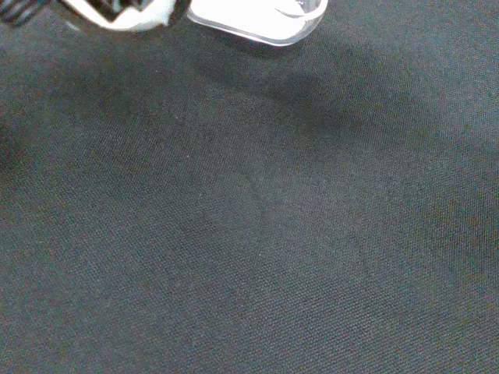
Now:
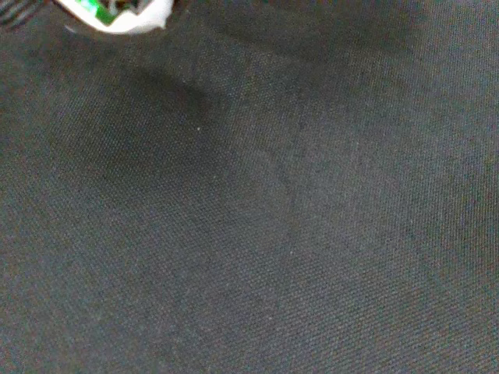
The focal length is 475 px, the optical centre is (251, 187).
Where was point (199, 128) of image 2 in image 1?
[188, 156]
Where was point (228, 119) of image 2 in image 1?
[212, 148]
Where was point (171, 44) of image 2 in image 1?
[166, 87]
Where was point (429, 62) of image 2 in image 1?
[376, 101]
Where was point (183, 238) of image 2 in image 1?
[174, 243]
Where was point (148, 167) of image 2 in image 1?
[147, 187]
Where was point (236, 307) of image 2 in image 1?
[215, 297]
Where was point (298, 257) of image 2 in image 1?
[265, 258]
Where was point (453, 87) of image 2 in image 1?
[395, 122]
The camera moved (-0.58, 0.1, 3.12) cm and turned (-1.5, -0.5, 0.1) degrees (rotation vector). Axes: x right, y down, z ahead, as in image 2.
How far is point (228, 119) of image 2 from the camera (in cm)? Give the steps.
Match in image 1: (212, 148)
Lens distortion: small
Corrected for the turn = (212, 148) rotated by (1.5, 0.5, -0.1) degrees = (216, 136)
Shift in y = 136 - 119 = 17 px
Pixels from centre = 136 - 187 = -51 px
Depth = (focal length × move down - pixels from centre × move ahead) / shift = (475 × 0.1 - (-51) × 3.12) / 17 = (47.5 - (-159.12)) / 17 = 206.62 / 17 = 12.2 cm
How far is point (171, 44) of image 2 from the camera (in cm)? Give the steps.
Match in image 1: (166, 87)
Lens distortion: small
Corrected for the turn = (166, 87) rotated by (1.5, 0.5, -0.1) degrees = (170, 74)
Shift in y = 74 - 44 = 30 px
Pixels from centre = 74 - 187 = -113 px
Depth = (focal length × move down - pixels from centre × move ahead) / shift = (475 × 0.1 - (-113) × 3.12) / 30 = (47.5 - (-352.56)) / 30 = 400.06 / 30 = 13.3 cm
